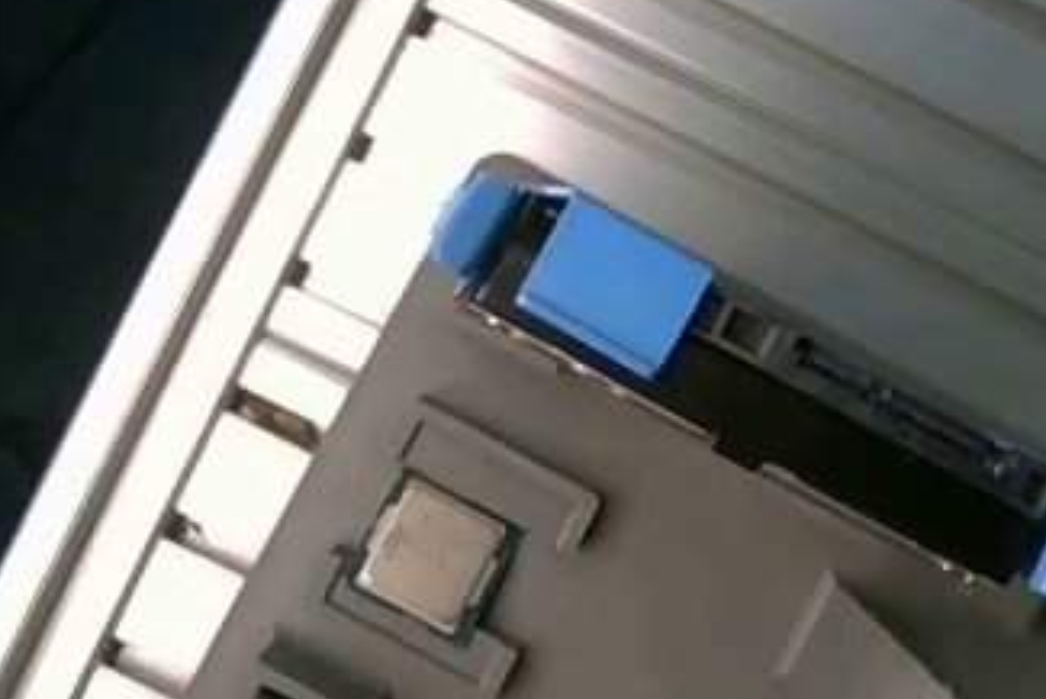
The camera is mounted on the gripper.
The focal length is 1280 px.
Q1. Could a parallel gripper set to 2.1 centimeters close around the processor chip? Answer yes or no.
A1. No.

